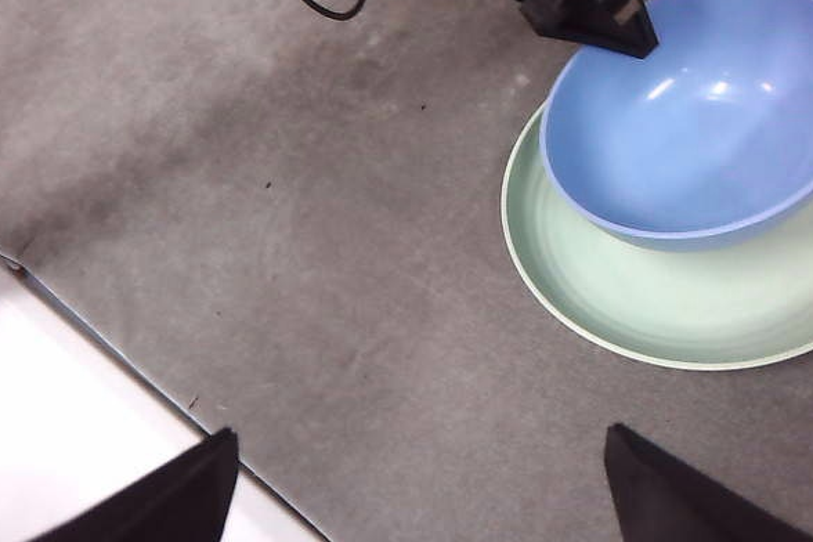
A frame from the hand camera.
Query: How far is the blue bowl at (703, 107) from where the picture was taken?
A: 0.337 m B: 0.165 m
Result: A
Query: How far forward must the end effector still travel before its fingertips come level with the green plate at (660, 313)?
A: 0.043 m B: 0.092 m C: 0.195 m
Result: C
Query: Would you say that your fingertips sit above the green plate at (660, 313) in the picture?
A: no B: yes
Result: A
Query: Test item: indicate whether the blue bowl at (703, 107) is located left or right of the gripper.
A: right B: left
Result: A
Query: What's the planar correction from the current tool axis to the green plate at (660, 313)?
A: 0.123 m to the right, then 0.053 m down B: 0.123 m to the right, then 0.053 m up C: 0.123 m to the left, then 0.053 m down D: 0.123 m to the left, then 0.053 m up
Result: A
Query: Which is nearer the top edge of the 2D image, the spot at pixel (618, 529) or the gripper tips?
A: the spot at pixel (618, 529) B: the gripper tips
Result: B
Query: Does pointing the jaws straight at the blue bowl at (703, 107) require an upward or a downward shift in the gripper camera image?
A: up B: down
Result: A
